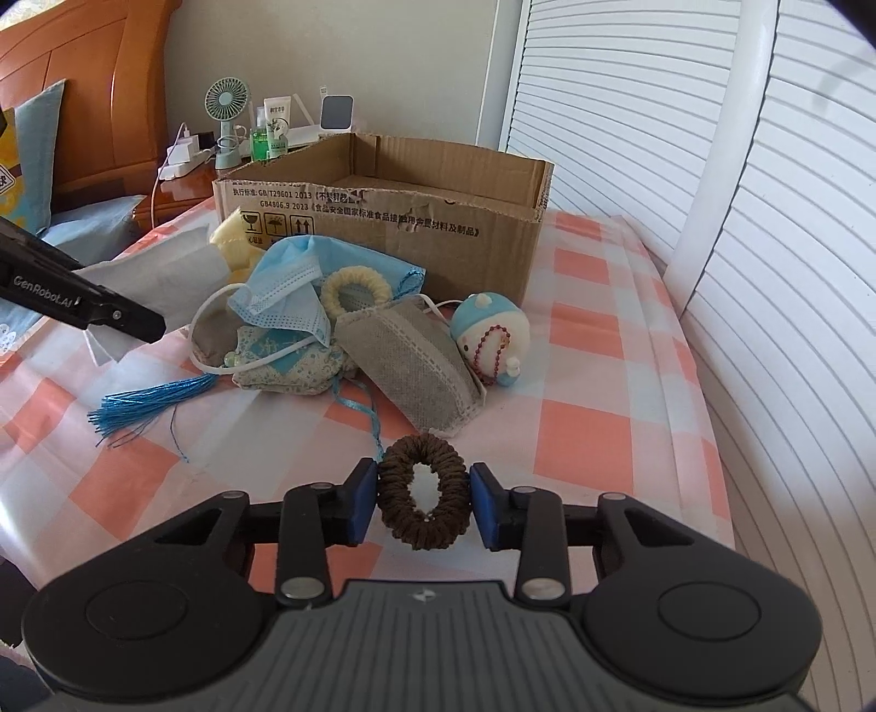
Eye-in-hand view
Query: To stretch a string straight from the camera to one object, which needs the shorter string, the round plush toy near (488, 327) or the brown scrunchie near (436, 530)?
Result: the brown scrunchie
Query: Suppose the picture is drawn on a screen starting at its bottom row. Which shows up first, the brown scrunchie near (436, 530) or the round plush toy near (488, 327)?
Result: the brown scrunchie
